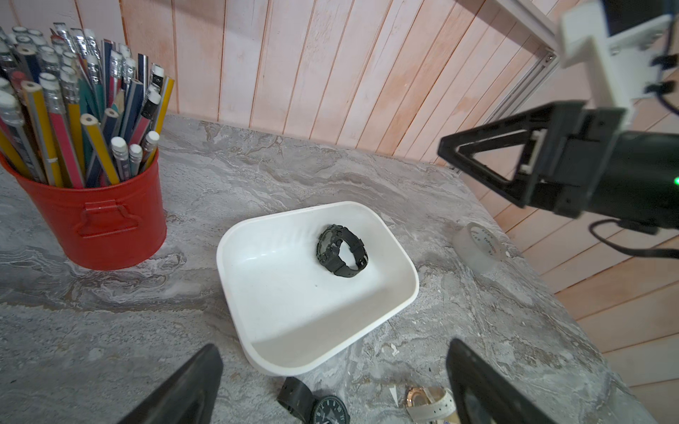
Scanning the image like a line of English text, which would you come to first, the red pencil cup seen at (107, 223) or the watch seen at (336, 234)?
The red pencil cup.
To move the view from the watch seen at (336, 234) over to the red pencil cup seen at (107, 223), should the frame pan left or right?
Left.
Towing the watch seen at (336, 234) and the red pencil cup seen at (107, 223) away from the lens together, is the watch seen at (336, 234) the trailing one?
No.
